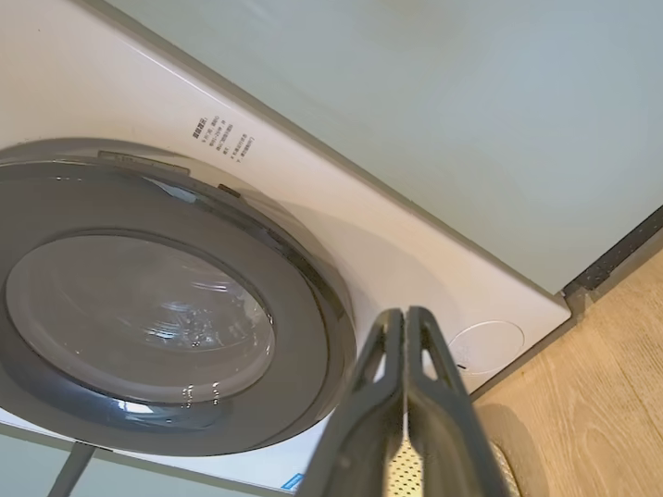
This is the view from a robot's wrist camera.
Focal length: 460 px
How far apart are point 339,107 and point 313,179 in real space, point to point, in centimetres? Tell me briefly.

The Euclidean distance from point 339,107 to point 313,179 measures 7.3 centimetres.

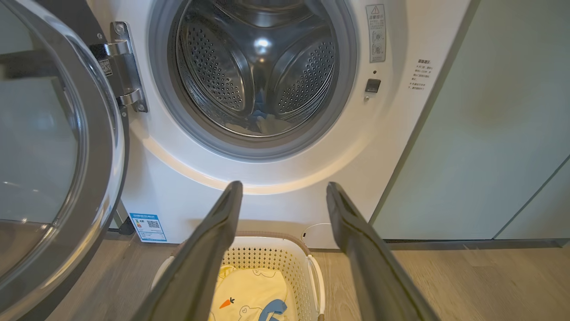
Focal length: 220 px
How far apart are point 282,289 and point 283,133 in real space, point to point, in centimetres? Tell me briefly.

The Euclidean distance from point 282,289 to point 283,133 measures 37.1 centimetres.

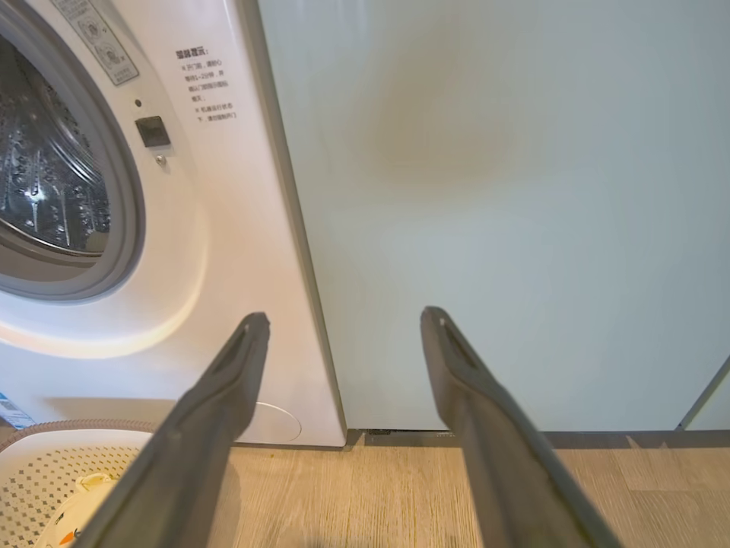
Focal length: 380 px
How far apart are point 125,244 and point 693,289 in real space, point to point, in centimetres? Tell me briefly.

The Euclidean distance from point 125,244 to point 693,289 measures 53.1 centimetres.

